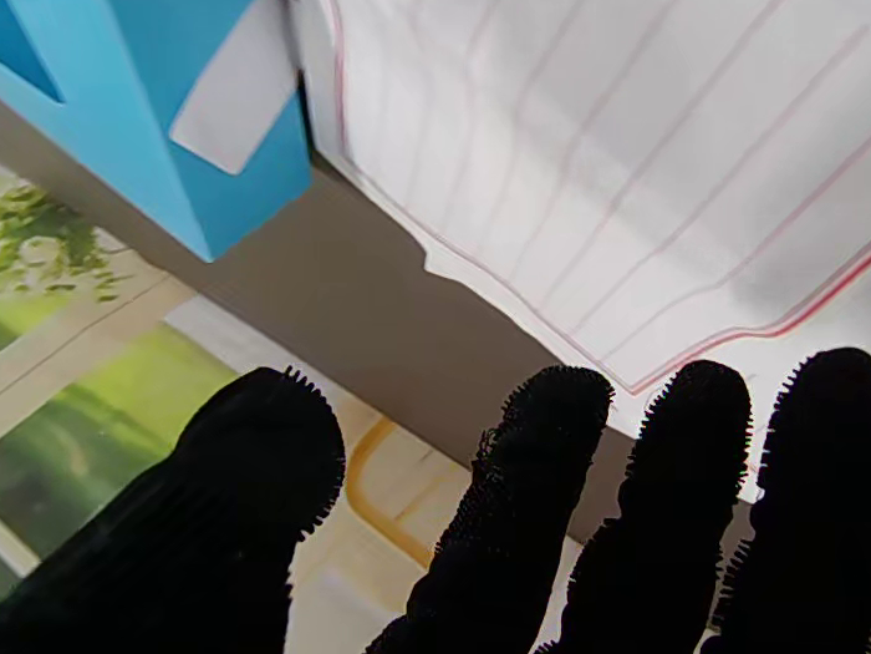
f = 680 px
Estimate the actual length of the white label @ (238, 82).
5.1 cm

